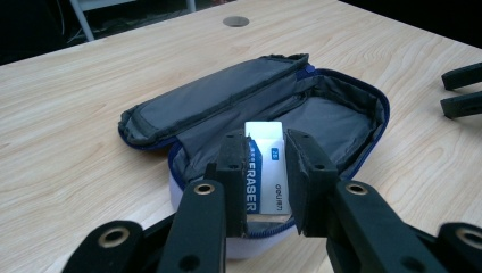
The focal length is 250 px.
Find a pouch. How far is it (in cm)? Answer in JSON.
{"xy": [272, 88], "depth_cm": 26.1}
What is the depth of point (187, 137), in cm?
21.9
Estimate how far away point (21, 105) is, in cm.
29.7
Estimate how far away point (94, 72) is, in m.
0.35
